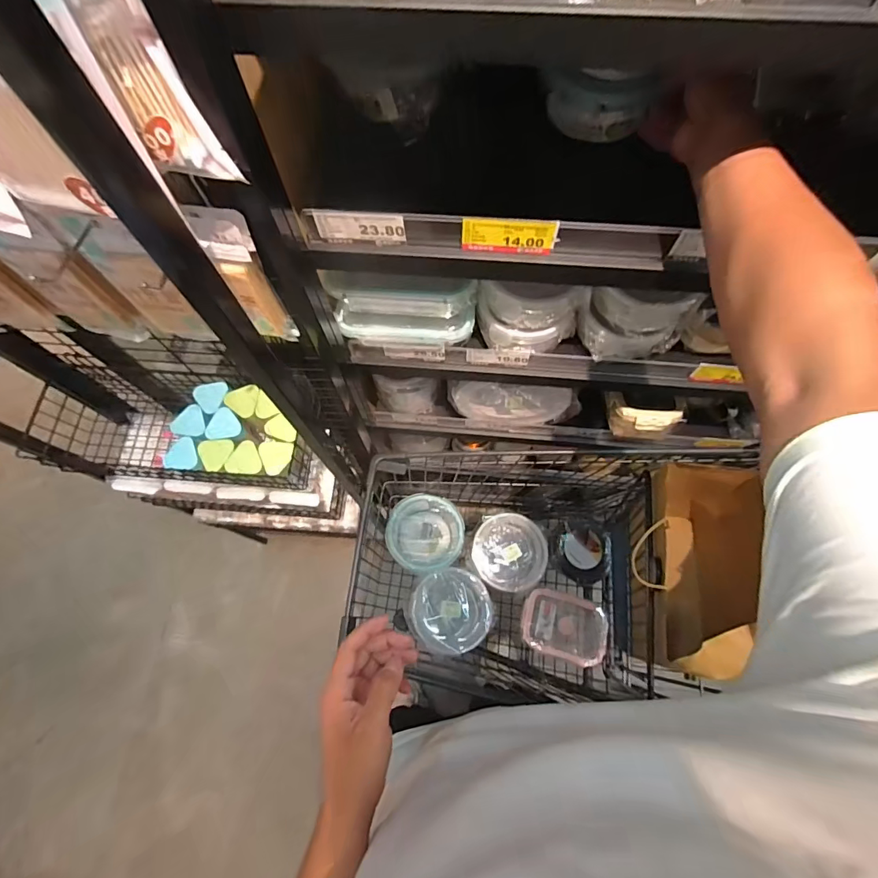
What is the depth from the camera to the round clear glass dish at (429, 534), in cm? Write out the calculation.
Edge pixels: (423, 493), (423, 574)
Physical size across the view ≈ 18.5 cm
Apparent size = 574 - 493 = 81 px
Focal length ≈ 440 px
Depth = focal length × physical size / apparent size = 440 × 18.5 / 81 = 100.5 cm
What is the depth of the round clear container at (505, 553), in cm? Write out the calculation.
Edge pixels: (510, 512), (510, 593)
Physical size across the view ≈ 18.1 cm
Apparent size = 593 - 512 = 81 px
Depth = focal length × physical size / apparent size = 440 × 18.1 / 81 = 98.3 cm
